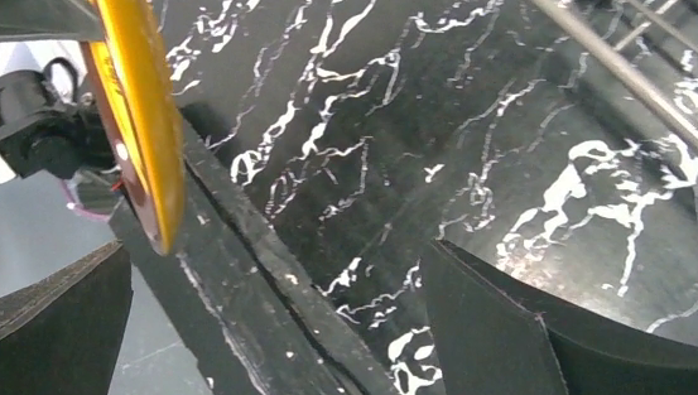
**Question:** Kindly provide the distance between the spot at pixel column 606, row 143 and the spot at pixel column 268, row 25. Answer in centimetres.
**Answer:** roughly 27.7 cm

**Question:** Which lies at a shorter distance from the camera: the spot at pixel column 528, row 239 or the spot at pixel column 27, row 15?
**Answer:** the spot at pixel column 27, row 15

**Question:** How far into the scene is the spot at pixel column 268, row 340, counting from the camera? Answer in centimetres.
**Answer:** roughly 46.9 cm

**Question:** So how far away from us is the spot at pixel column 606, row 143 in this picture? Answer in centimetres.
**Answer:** roughly 33.9 cm

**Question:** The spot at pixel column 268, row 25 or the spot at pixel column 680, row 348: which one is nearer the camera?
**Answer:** the spot at pixel column 680, row 348

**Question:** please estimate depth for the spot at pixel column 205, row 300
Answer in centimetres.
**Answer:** roughly 50.0 cm

